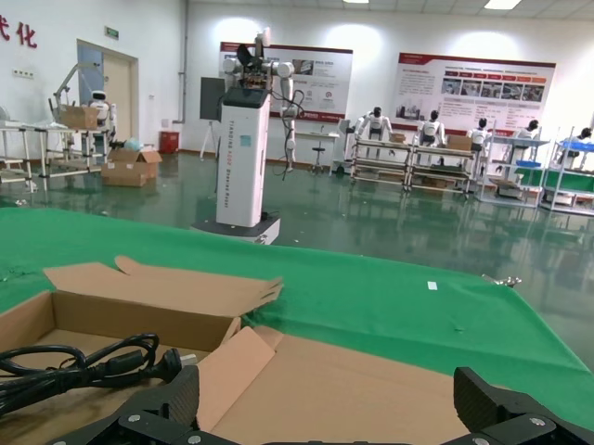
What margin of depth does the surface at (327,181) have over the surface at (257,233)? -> 3.34 metres
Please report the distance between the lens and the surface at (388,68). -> 6.16 metres
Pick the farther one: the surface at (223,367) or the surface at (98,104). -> the surface at (98,104)
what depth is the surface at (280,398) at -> 0.37 metres
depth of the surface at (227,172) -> 2.56 metres
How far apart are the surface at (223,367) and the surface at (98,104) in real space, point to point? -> 5.70 metres
